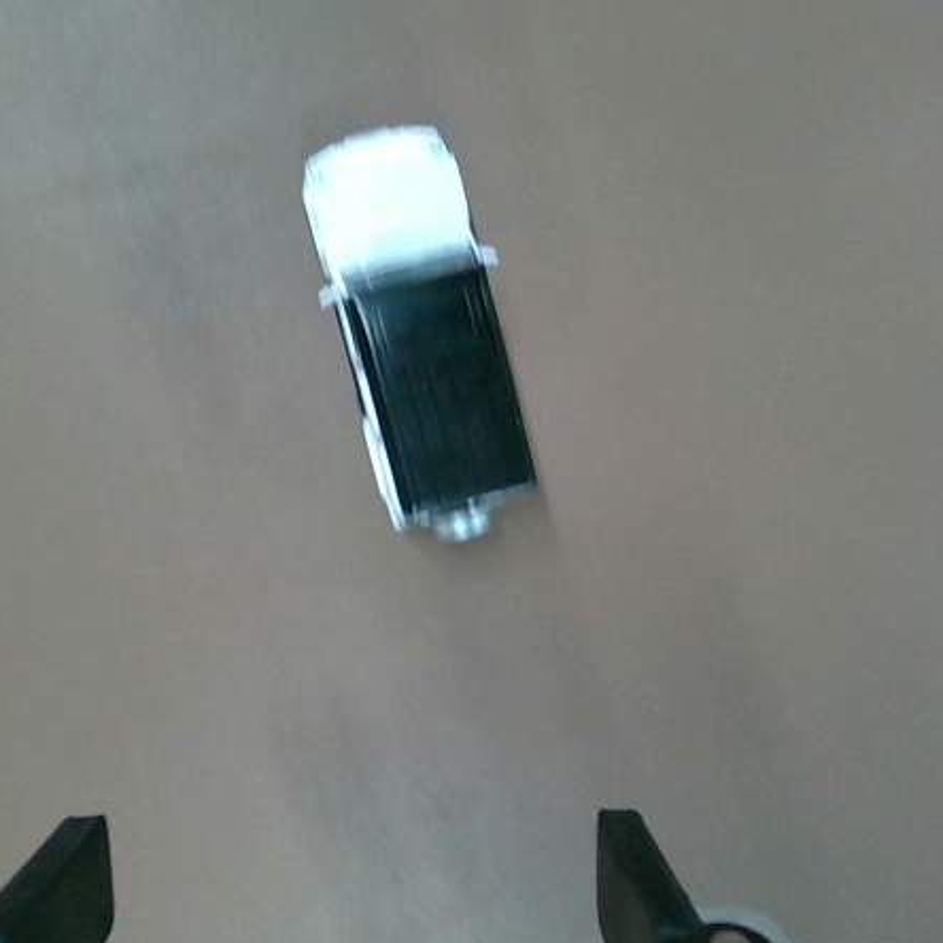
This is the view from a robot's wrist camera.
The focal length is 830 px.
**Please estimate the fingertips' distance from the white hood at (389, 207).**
18.9 cm away.

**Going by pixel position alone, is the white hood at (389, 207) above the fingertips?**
Yes.

